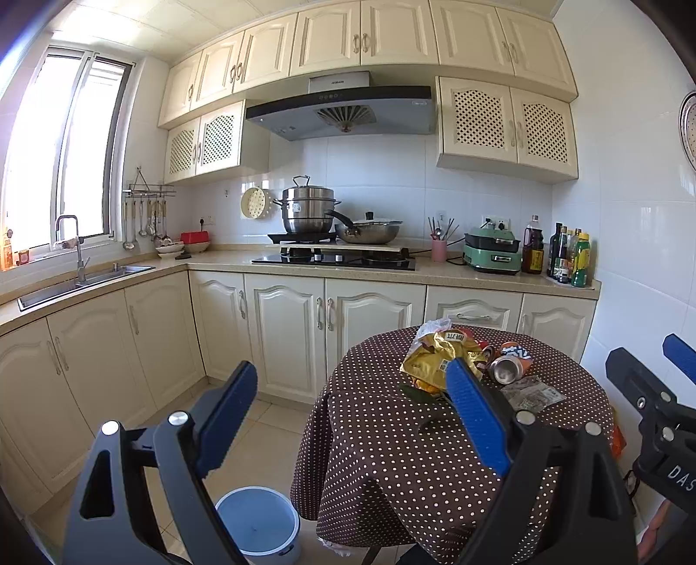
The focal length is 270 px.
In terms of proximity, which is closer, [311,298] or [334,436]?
[334,436]

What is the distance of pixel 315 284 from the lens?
1093 mm

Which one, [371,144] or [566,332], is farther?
[371,144]

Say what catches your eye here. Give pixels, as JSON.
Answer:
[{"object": "bin", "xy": [259, 524]}]

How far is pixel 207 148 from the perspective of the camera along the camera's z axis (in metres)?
1.338

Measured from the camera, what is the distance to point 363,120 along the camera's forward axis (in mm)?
1190

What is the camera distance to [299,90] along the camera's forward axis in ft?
3.799

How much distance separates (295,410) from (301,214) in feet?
3.367

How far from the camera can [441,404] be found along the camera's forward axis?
1.201 feet

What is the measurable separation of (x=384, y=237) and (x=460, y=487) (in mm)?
1090

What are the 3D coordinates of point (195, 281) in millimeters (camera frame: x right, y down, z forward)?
(-829, -50, 1267)

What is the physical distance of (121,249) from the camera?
1.223 m

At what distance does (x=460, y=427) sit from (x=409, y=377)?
15.3 cm

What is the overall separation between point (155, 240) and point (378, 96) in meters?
1.661

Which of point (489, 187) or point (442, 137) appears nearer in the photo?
point (442, 137)

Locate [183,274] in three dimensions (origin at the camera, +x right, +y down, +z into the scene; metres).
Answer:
(-0.891, -0.085, 1.236)

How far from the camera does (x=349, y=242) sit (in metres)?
1.207

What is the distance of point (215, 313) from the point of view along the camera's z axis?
1283mm
